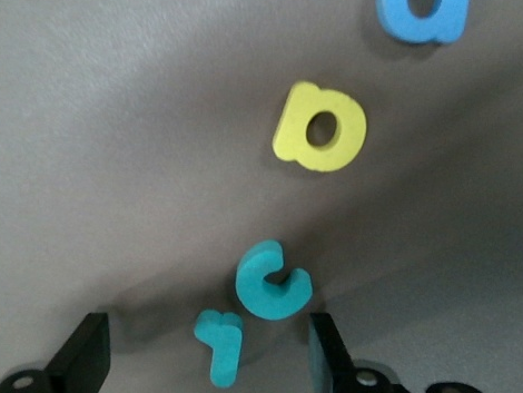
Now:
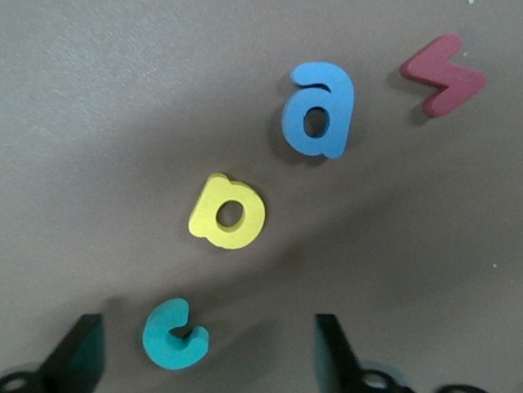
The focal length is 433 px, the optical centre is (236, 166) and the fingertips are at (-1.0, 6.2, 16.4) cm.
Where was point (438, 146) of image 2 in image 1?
out of view
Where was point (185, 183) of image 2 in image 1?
[263, 98]
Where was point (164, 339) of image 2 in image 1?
[260, 286]
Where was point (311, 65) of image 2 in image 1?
out of view
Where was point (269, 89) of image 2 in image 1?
out of view
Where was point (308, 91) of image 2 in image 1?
out of view
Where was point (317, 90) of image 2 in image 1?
out of view
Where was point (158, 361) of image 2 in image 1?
[255, 311]
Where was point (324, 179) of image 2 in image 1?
[438, 73]
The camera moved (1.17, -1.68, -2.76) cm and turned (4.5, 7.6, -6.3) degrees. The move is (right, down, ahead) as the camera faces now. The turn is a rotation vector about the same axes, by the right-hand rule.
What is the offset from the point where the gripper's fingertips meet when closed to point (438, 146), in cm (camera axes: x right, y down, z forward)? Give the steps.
Match in image 1: out of view, so can't triangulate
Depth ≈ 16.9 cm
Right of the camera = (x - centre x) * depth / focal length = (438 - 236) * 16.9 / 433 = 7.9 cm
Down from the camera = (y - centre y) * depth / focal length = (146 - 166) * 16.9 / 433 = -0.8 cm
Offset = (right, down, depth) - fingertips = (7.9, -0.8, 16.9) - (-1.0, 6.2, 16.4) = (8.9, -7.0, 0.5) cm
Is that point where the fingertips would close? no
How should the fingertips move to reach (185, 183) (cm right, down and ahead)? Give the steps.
Match in image 1: (263, 98)
Lens distortion: small
Corrected for the turn = (263, 98) rotated by (-4.5, -7.6, 6.3) degrees = (211, 133)
Disparity in y = 133 - 183 = -50 px
Pixels from centre = 133 - 166 = -33 px
Depth = (focal length * move down - pixels from centre * move ahead) / disparity = (433 * (-1.68) - (-33) * (-2.76)) / (-50) = (-727.44 - 91.08) / (-50) = -818.52 / (-50) = 16.4 cm
Right of the camera = (x - centre x) * depth / focal length = (185 - 236) * 16.4 / 433 = -1.9 cm
Down from the camera = (y - centre y) * depth / focal length = (183 - 166) * 16.4 / 433 = 0.6 cm
Offset = (right, down, depth) - fingertips = (-1.9, 0.6, 16.4) - (-1.0, 6.2, 16.4) = (-0.9, -5.6, 0.0) cm
Is that point where the fingertips would close? no
